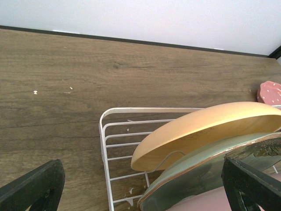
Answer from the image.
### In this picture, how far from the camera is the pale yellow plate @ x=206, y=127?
approx. 14.5 centimetres

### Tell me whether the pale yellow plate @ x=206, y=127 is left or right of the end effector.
right

